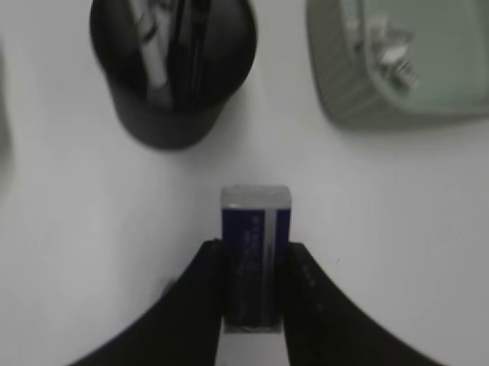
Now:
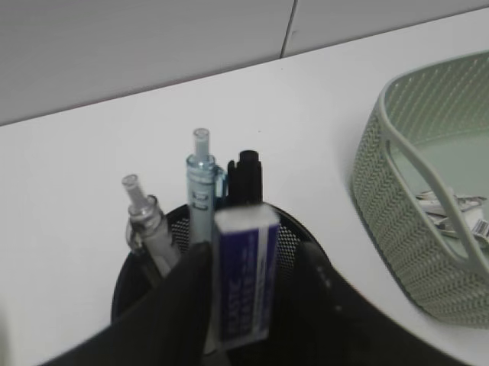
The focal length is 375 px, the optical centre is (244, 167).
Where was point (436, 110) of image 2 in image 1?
out of view
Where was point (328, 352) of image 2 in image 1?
on the gripper
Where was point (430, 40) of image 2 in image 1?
out of view
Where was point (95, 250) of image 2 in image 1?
[71, 15]
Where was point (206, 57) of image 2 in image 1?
out of view
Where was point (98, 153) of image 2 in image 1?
out of view
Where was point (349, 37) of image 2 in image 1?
out of view
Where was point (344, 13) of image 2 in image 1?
out of view
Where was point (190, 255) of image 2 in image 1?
on the gripper
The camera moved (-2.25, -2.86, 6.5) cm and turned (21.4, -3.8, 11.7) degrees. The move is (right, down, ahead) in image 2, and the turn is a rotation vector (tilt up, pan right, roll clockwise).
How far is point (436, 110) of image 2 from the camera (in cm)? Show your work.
Match in image 1: out of view, so can't triangulate
Depth ~ 29.2 cm
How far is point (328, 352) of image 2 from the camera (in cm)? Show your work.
Match in image 1: it moves with the camera, so can't triangulate
Depth ~ 7.6 cm
